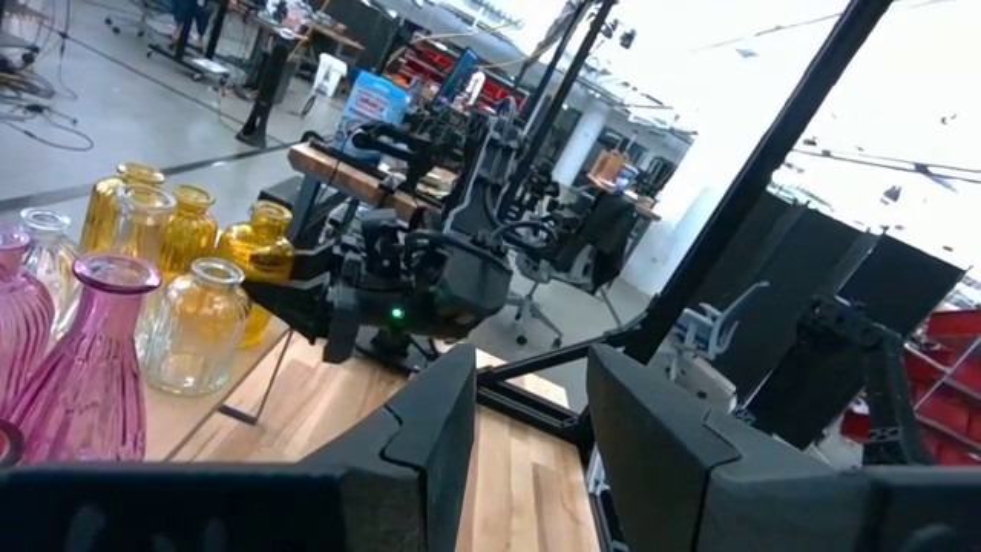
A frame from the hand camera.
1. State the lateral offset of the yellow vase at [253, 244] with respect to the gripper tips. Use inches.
Approximately 8 in left.
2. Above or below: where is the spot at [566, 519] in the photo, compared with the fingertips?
In the photo, the spot at [566, 519] is below the fingertips.
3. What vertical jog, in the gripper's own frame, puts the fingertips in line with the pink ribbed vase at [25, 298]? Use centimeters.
Move 4 cm down.
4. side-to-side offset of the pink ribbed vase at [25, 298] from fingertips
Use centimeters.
My estimate is 25 cm left.
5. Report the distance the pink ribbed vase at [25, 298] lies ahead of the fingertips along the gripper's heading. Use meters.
0.14 m.
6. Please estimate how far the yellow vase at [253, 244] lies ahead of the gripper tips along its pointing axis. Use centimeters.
Looks like 31 cm.
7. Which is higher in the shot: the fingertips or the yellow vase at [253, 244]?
In the shot, the yellow vase at [253, 244] appears higher than the fingertips.
